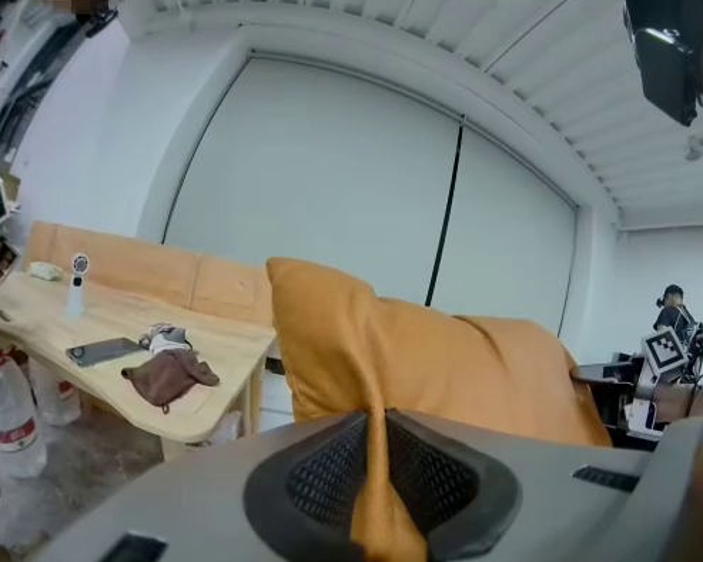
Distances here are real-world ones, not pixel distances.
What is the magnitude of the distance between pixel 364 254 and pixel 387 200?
38.6 centimetres

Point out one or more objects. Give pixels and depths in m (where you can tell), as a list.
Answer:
- pale wooden table [227,353]: 0.537 m
- pillow [476,364]

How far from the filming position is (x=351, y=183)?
1.299m

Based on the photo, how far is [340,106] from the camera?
1.298 m

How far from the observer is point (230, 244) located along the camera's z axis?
1180 mm

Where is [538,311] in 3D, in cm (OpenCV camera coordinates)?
(170.8, 24.5, 155.0)

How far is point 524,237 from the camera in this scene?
4.996ft

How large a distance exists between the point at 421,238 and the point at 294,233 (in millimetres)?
795

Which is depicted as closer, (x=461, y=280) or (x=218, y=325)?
(x=218, y=325)

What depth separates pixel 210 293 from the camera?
0.939 metres

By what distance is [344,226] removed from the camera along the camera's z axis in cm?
128.7

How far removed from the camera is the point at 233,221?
3.887 feet

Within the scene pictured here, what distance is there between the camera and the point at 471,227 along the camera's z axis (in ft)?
4.696

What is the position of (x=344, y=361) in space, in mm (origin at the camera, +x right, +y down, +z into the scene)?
(-4, 43, 109)

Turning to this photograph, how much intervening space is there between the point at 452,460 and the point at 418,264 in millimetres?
1377

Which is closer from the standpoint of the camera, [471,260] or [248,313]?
[248,313]

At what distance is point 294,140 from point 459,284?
145.4cm

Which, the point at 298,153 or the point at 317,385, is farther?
the point at 298,153
